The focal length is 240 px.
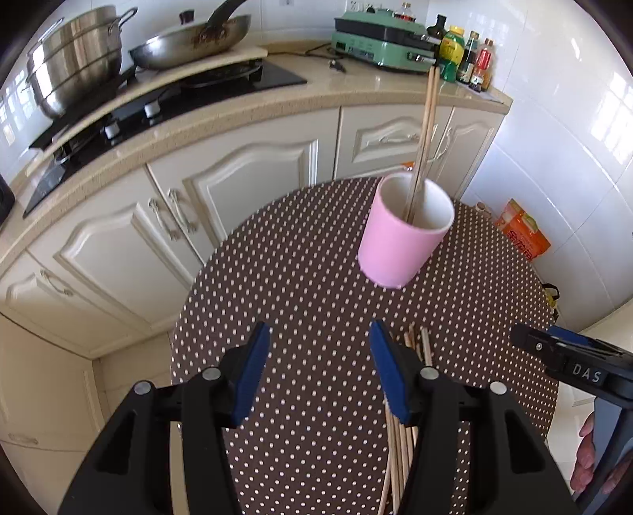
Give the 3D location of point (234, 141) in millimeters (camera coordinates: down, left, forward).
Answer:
(-219, 154, 403)

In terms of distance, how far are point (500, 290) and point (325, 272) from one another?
0.861 feet

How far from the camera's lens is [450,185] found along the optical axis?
953 mm

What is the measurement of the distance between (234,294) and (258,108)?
31.8 centimetres

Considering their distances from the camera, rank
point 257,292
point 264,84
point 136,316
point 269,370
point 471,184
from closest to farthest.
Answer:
point 269,370
point 257,292
point 264,84
point 136,316
point 471,184

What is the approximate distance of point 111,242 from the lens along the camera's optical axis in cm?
41.1

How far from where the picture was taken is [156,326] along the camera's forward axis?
2.573 feet

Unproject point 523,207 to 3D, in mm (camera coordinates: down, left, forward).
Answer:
(-226, -898, 754)

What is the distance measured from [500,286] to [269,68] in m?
0.702

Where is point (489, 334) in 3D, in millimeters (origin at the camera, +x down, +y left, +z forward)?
(99, -225, 248)

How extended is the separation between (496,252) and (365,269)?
23.8cm

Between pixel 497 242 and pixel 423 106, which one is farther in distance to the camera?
pixel 423 106

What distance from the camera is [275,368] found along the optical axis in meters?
0.227

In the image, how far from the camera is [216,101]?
14.62 inches

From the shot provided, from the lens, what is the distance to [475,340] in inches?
9.61

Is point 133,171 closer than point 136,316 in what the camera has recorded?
Yes

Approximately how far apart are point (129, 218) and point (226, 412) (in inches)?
20.51

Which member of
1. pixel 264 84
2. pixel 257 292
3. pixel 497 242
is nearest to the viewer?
pixel 257 292

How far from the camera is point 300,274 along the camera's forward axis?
0.286 meters

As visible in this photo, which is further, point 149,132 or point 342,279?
point 149,132

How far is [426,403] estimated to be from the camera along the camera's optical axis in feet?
0.200

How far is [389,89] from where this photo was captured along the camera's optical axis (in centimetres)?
44.0

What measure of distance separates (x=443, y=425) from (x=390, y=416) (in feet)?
0.616
